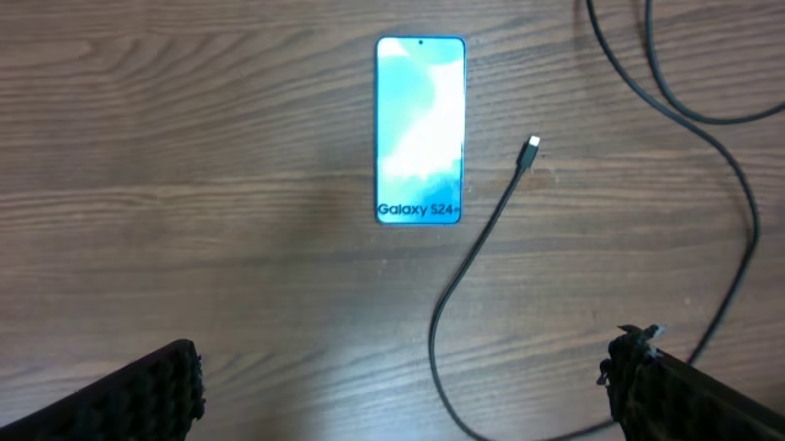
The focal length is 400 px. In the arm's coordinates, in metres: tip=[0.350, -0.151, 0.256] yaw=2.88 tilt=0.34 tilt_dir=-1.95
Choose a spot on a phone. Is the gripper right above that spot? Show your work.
Phone: at (421, 61)
Spot straight below the gripper: (380, 225)
Error right in the picture ~ 0.032 m
Error up in the picture ~ 0.138 m
Picture right, in the arm's axes = (cos(yaw), sin(yaw)) = (cos(2.88), sin(2.88)) = (-0.966, 0.259)
Picture up, in the arm's axes = (-sin(yaw), cos(yaw)) = (-0.259, -0.966)
Move = error right * picture right + error up * picture up = 0.032 * (-0.966, 0.259) + 0.138 * (-0.259, -0.966) = (-0.067, -0.125) m
Target = tip + move = (0.350, -0.151) + (-0.067, -0.125) = (0.283, -0.276) m
Distance to move = sqrt((-0.067)**2 + (-0.125)**2) = 0.142 m
Lined up (within 0.02 m)? 0.142 >= 0.02, so no
